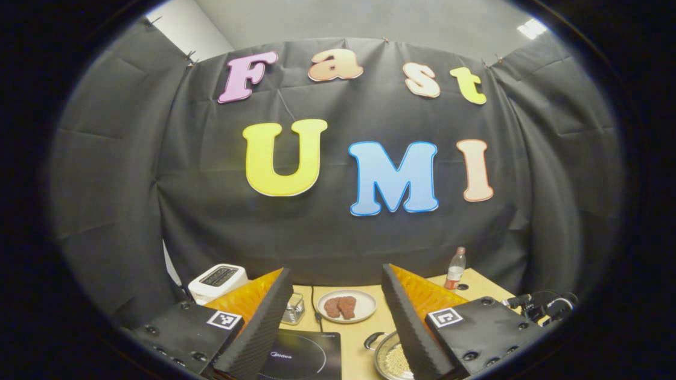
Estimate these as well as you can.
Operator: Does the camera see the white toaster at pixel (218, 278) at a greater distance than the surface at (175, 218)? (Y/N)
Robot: N
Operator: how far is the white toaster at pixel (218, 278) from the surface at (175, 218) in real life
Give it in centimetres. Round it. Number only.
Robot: 49
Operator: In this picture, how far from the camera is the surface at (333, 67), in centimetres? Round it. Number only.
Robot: 74
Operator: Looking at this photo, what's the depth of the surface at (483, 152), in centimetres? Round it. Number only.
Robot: 73
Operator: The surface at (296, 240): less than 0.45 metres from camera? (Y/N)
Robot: N
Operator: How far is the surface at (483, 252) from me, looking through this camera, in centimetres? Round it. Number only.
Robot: 75
